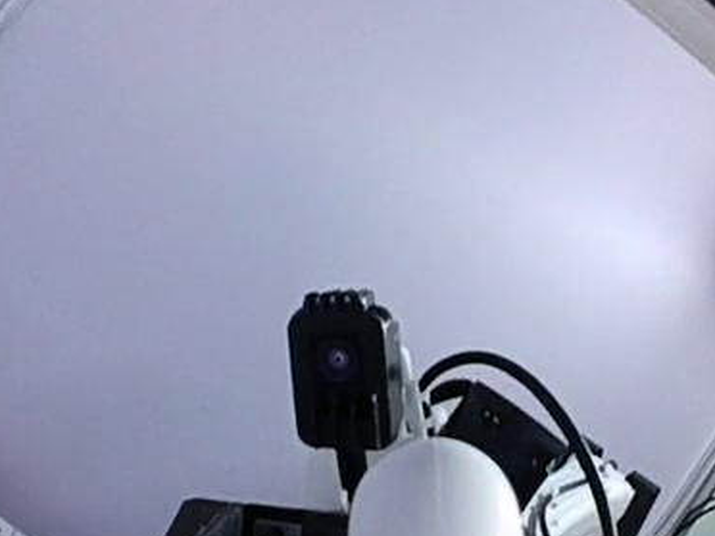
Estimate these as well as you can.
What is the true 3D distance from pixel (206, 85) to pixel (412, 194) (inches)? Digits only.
10.2

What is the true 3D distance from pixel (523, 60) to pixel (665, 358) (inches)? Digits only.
15.4

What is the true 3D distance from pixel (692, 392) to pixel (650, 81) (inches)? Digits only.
15.3

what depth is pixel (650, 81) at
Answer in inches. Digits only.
28.3

